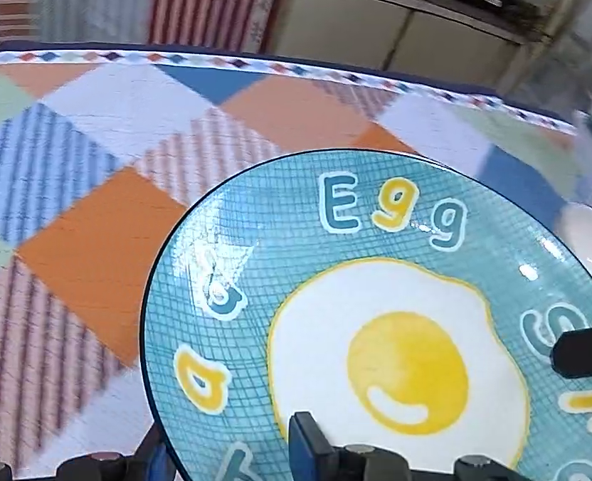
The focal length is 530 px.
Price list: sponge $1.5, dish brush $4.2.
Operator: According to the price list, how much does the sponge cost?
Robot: It costs $1.5.
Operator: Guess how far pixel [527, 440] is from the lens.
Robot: 186 millimeters.
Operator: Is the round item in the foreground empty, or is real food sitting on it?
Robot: It is empty, with no real food on it.
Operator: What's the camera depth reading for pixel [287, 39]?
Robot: Somewhere near 1310 millimeters.
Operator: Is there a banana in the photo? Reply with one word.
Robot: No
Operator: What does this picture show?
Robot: A glossy teal plate decorated with a fried egg design and lettering lies on a colourful patchwork-patterned cloth, with dark gripper parts at the edges of the view.
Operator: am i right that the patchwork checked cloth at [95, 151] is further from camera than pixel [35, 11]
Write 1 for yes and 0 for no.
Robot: 0
